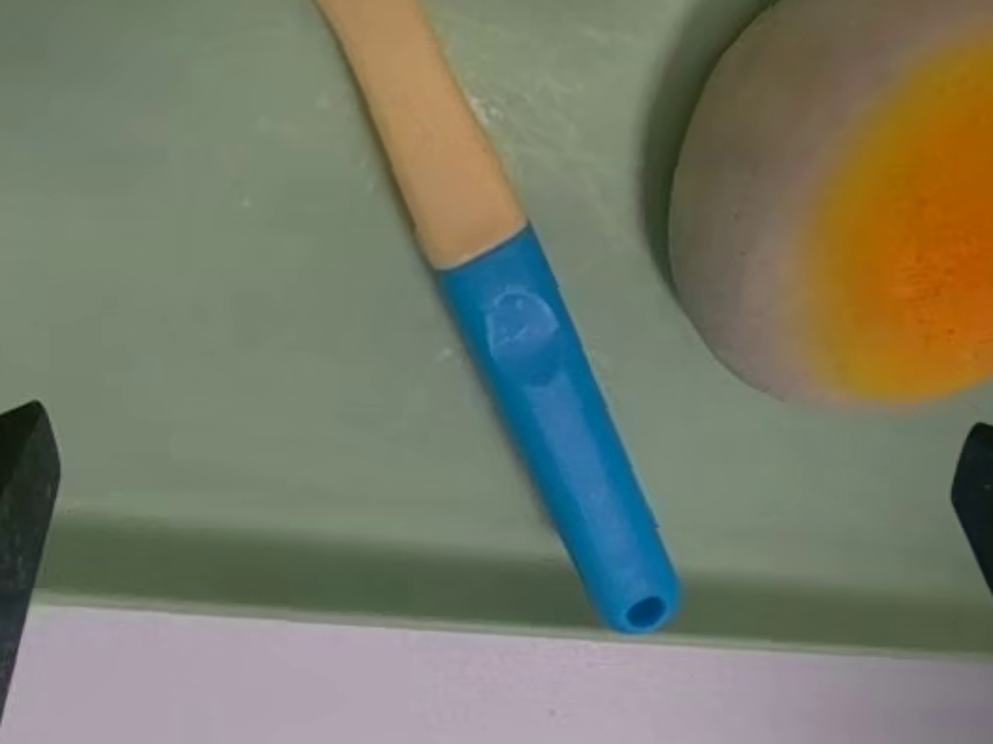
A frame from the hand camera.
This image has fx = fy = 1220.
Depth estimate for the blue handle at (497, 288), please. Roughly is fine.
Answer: 6 in
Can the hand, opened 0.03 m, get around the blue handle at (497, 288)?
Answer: Yes
